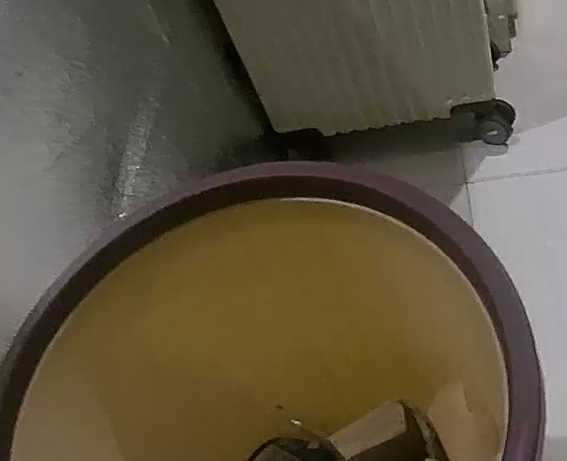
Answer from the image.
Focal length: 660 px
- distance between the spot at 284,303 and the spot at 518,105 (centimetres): 76.4
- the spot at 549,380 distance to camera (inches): 27.9
